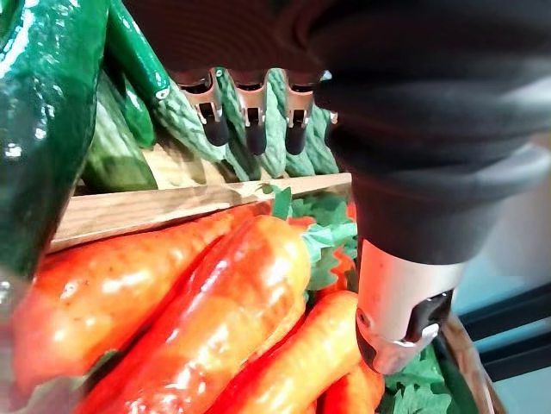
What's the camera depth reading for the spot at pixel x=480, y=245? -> about 0.072 m
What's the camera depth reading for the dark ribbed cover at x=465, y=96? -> about 0.047 m
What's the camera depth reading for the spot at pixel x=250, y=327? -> about 0.119 m
